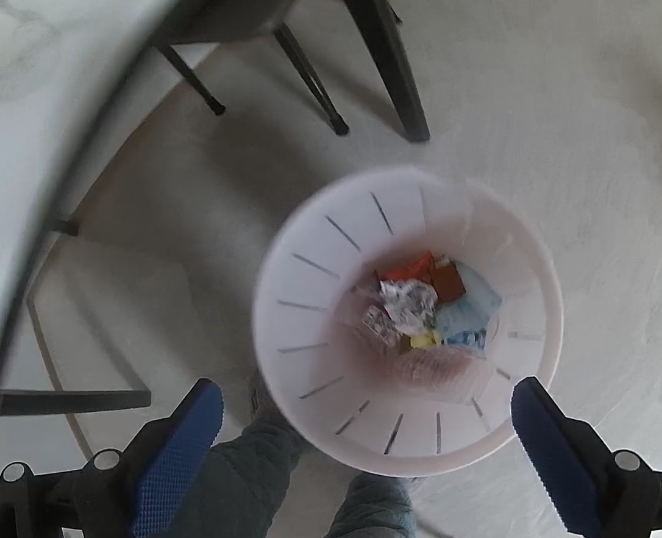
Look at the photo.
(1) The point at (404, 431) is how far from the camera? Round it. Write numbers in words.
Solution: Thirty-four centimetres
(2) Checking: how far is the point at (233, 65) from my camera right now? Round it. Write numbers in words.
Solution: One hundred eleven centimetres
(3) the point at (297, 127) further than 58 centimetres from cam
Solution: Yep
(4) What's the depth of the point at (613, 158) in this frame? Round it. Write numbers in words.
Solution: Seventy centimetres
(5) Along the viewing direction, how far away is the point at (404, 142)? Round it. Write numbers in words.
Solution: Eighty-eight centimetres
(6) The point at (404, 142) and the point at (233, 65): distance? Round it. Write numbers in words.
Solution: Sixty-eight centimetres
